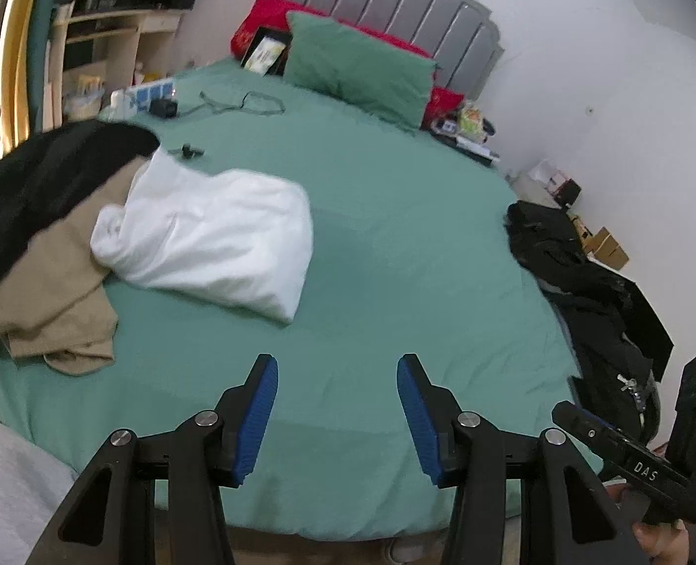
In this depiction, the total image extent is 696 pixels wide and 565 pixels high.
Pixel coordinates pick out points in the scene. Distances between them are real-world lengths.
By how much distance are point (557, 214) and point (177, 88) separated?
1.27 m

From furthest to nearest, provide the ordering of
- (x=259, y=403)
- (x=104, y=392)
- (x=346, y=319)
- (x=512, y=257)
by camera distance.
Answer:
(x=512, y=257), (x=346, y=319), (x=104, y=392), (x=259, y=403)

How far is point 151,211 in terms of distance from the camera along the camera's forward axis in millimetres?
278

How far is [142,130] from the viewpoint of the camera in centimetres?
32.1

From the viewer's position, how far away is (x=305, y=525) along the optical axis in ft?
0.63

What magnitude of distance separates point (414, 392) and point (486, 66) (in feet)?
7.06

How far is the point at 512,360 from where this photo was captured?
1.418 feet

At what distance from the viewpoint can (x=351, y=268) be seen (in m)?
0.42

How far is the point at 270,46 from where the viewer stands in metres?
1.03

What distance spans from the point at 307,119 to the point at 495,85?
1.66 meters

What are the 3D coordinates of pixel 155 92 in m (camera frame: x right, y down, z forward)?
(-0.454, -0.455, 0.512)

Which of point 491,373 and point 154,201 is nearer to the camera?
point 154,201

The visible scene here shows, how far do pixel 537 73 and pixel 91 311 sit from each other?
8.354 feet

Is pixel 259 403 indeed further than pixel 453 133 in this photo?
No

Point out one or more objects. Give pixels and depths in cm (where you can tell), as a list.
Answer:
- folded white garment [213, 235]: 29.7 cm
- black cable [246, 105]
- green pillow [360, 77]: 103.9 cm
- tan garment [30, 300]
- green bed [391, 264]: 46.8 cm

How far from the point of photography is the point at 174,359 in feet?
0.80

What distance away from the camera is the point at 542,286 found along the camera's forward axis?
648mm

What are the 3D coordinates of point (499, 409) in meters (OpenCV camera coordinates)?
(0.207, 0.173, 0.353)
